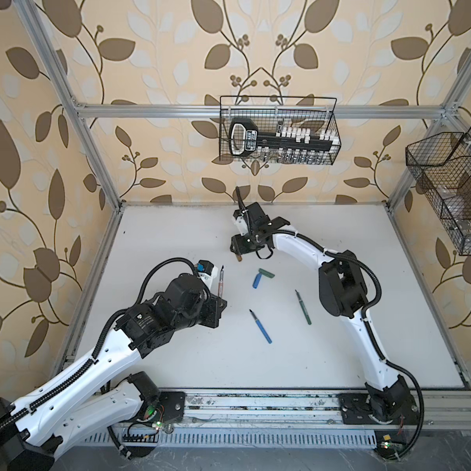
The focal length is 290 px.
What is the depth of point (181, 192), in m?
1.214
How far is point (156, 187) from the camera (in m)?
1.206
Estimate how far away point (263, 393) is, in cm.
77.9
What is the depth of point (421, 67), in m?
0.845
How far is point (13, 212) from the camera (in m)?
0.711
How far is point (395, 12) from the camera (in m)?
0.743
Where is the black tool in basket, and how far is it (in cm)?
(245, 137), 84.6 cm
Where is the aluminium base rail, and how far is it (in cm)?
(358, 411), 74.2 cm
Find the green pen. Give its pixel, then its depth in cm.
(309, 322), 89.9 cm
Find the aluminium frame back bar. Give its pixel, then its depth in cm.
(81, 110), 93.0 cm
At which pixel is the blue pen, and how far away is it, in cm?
(261, 327), 88.9 cm
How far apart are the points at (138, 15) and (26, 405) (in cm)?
88.2
